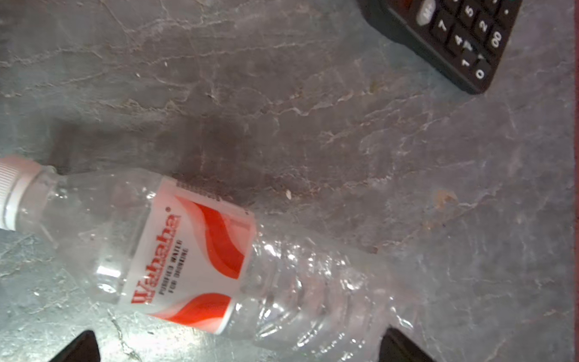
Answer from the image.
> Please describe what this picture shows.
A clear plastic water bottle with a red and white label lies on its side on a grey, veined surface, with part of a dark device with numbered keys visible at the top.
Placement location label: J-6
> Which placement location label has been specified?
The specified placement location label is J-6.
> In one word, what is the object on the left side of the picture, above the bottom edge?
Bottle
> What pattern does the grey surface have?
The grey surface has a marble-like pattern of thin, irregular pale veins.
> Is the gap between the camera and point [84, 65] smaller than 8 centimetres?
no
